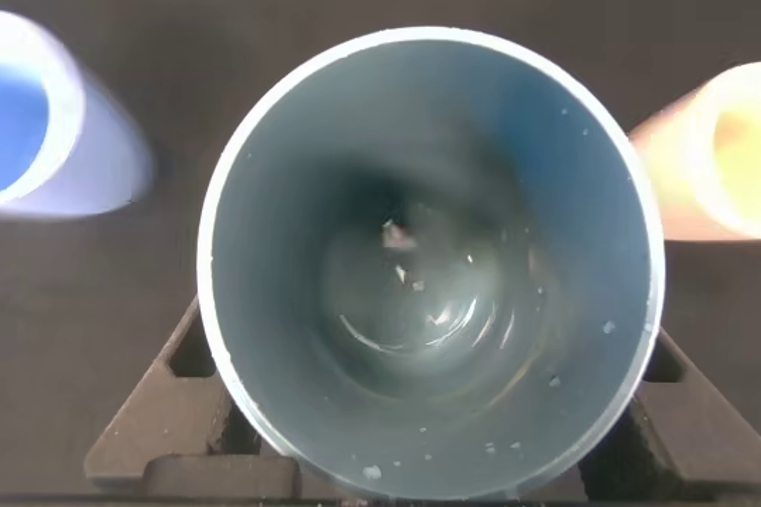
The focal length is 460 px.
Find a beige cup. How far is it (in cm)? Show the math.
Pixel: (747, 147)
Opposite edges: (731, 68), (731, 240)
Size in pixels = 240 - 68 = 172 px
True size: about 7.9 cm
Depth = focal length * true size / size in pixels = 460 * 7.9 / 172 = 21.1 cm
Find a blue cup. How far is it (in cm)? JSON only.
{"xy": [13, 133], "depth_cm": 22.3}
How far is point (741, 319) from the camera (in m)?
0.305
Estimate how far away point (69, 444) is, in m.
0.268
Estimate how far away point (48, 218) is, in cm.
27.6
